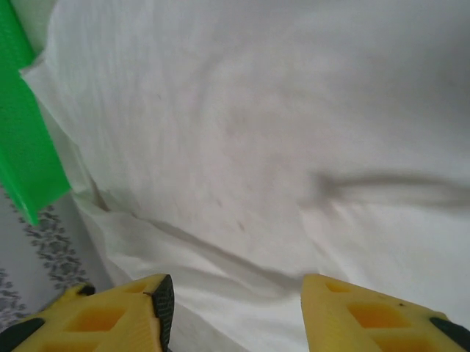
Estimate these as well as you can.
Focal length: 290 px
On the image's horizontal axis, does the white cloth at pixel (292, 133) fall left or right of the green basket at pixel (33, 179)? right
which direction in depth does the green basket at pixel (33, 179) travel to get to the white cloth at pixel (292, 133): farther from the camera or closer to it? closer
